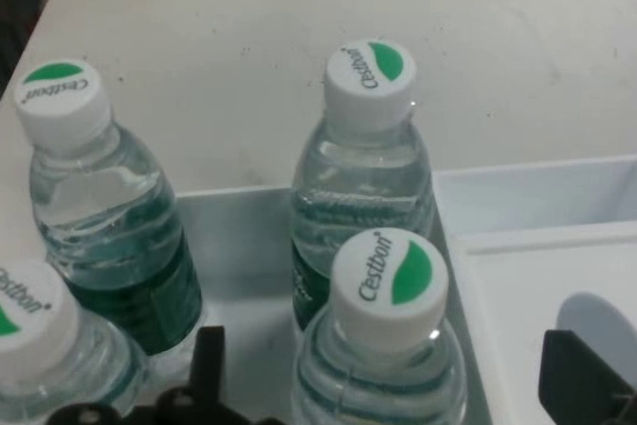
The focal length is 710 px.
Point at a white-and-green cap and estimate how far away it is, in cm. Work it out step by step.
Location: (390, 277)
Endpoints: (383, 351), (394, 229)
Apparent span = sqrt((394 - 383)^2 + (351 - 229)^2) = 122 px
True span ≈ 3.6 cm
Depth = focal length * true span / apparent span = 710 * 3.6 / 122 = 21.0 cm
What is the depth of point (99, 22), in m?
0.588
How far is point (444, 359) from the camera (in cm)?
22.3
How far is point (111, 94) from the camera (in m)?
0.532
